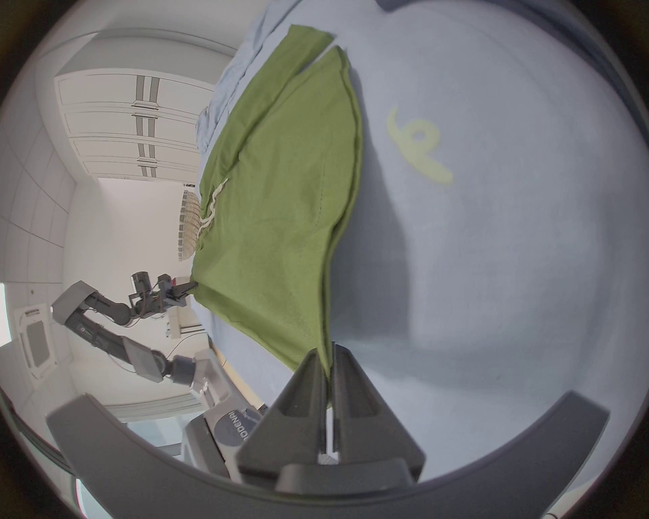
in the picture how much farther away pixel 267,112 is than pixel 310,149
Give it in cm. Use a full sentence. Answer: How much farther pixel 267,112 is than pixel 310,149 from the camera: 5.5 cm.
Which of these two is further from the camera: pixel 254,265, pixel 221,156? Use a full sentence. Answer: Between pixel 254,265 and pixel 221,156, the one lying at greater depth is pixel 221,156.
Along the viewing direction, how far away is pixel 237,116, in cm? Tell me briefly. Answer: Measured from the camera, pixel 237,116 is 18.5 cm away.
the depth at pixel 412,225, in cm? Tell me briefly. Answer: The depth at pixel 412,225 is 7.0 cm.
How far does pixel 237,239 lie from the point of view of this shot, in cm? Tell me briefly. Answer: The range from the camera to pixel 237,239 is 19.6 cm.
